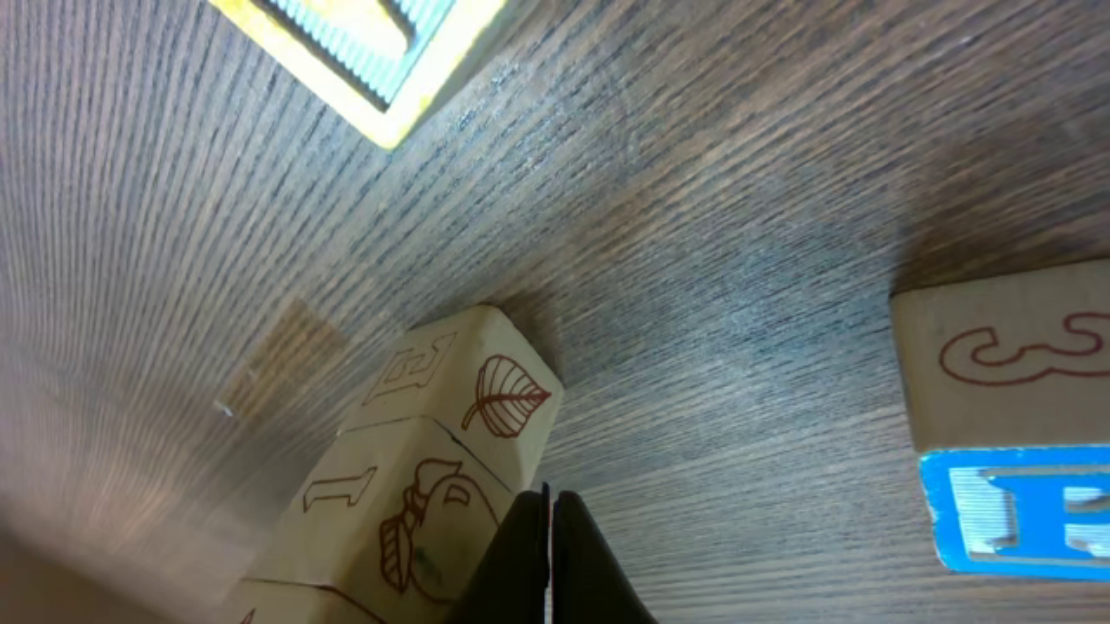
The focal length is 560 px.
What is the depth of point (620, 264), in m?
0.101
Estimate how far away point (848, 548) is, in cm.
13.9
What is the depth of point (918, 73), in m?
0.068
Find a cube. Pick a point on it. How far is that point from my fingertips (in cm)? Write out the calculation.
Where the fingertips would meet: at (548, 517), depth: about 9.5 cm
Cube: at (1003, 337), depth: about 7.3 cm
Forward = object depth - fingertip depth = 7.3 - 9.5 = -2.2 cm
Right of the fingertips: about 6.0 cm
Down from the fingertips: about -3.1 cm
Distance = sqrt(forward^2 + right^2 + down^2) = sqrt((-2.2)^2 + 6.0^2 + (-3.1)^2) = 7.1 cm
